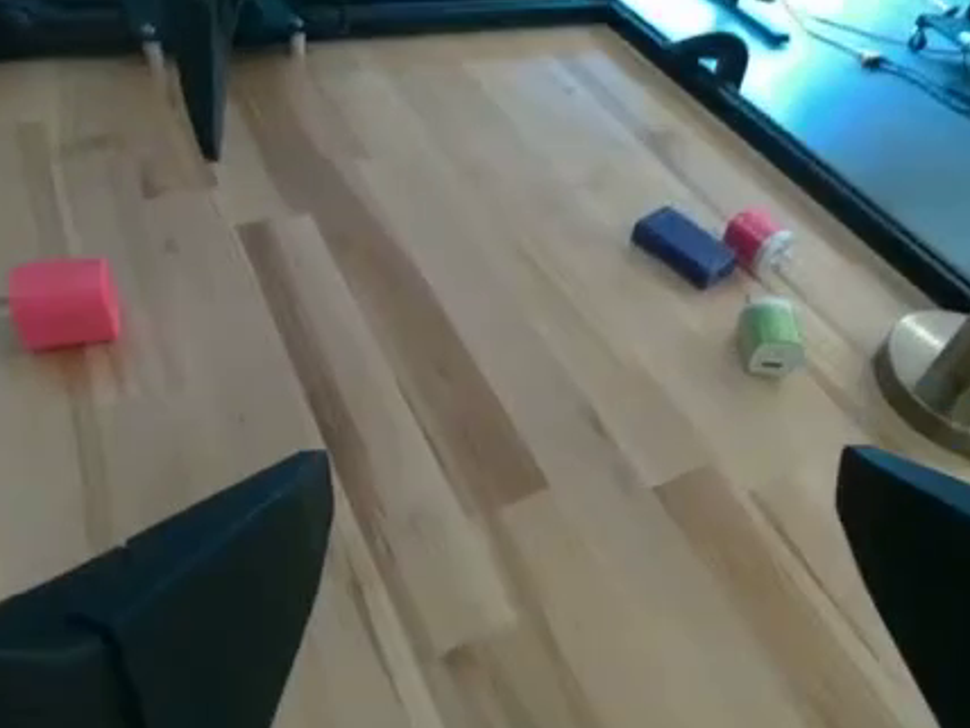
<question>How far ahead, along the approach direction, is the red plug-shaped block at pixel (60, 289) from the gripper fingers?
[a] 225 mm [b] 117 mm [c] 825 mm [d] 431 mm</question>
<answer>a</answer>
<question>Before grasping the red plug-shaped block at pixel (60, 289), should you move the gripper right?
[a] No [b] Yes</question>
<answer>a</answer>
<question>Robot, how far forward along the gripper's axis is the blue block at pixel (669, 236) from your fingertips?
[a] 181 mm [b] 369 mm</question>
<answer>b</answer>
<question>For the next grasp on the blue block at pixel (669, 236), shift left or shift right?
[a] right [b] left</question>
<answer>a</answer>
